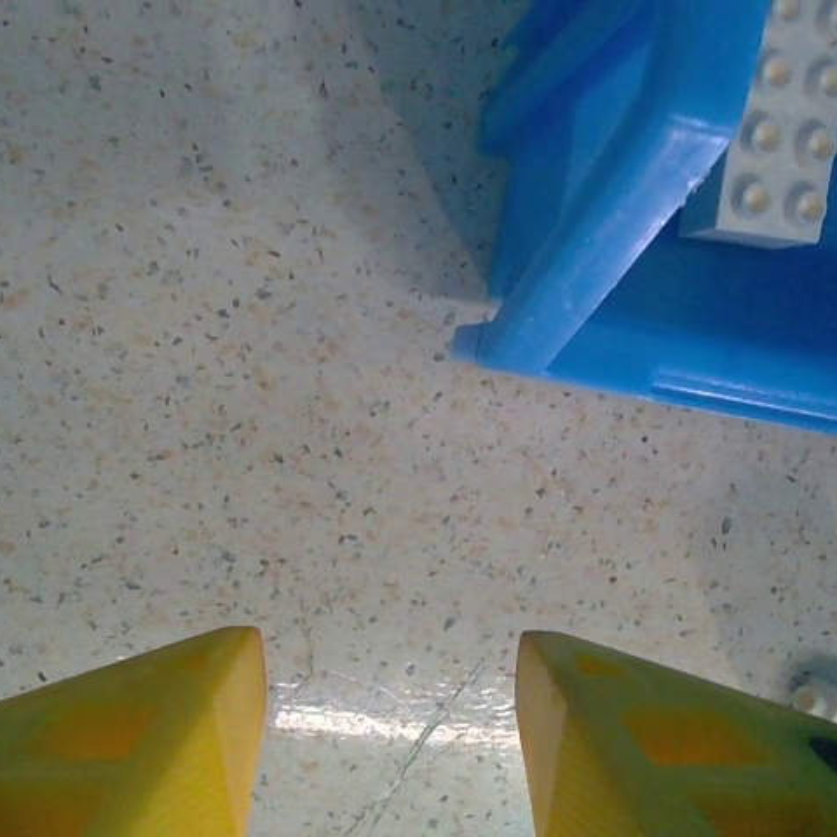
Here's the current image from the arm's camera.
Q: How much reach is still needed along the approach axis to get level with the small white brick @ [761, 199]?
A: Roughly 12.0 cm.
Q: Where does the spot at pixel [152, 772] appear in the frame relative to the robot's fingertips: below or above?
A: Below.
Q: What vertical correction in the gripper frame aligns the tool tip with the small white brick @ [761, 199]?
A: Up by 4.3 cm.
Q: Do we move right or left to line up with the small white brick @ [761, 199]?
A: Right.
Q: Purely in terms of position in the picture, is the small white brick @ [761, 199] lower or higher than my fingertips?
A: Higher.
